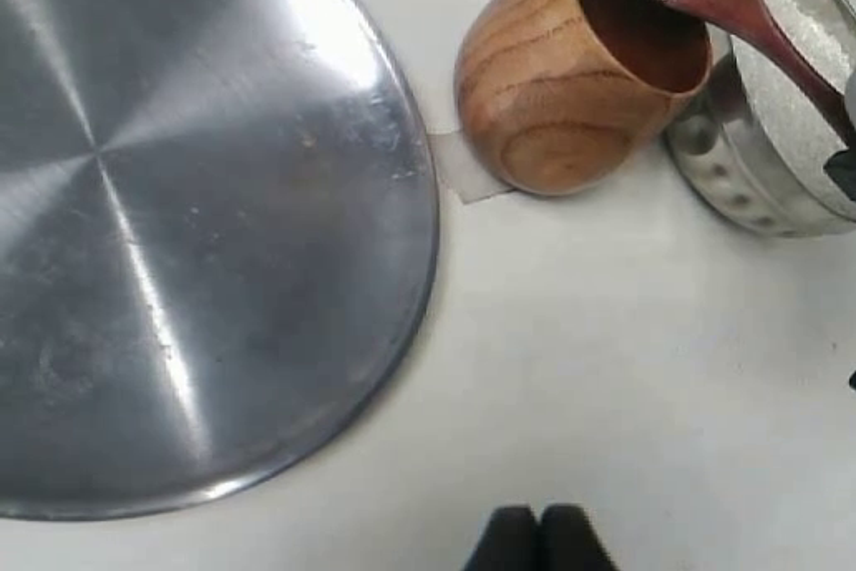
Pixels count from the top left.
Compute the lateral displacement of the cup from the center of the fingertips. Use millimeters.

13 millimeters to the right

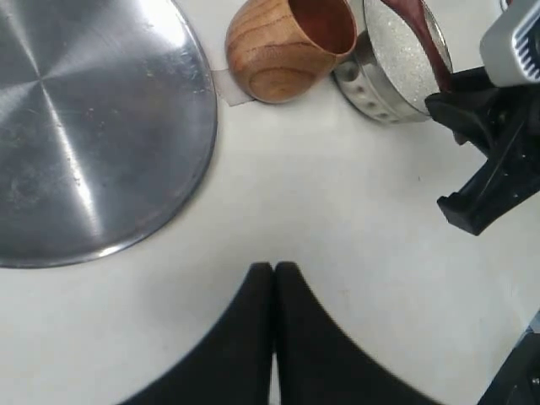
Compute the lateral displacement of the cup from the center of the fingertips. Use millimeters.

9 millimeters to the right

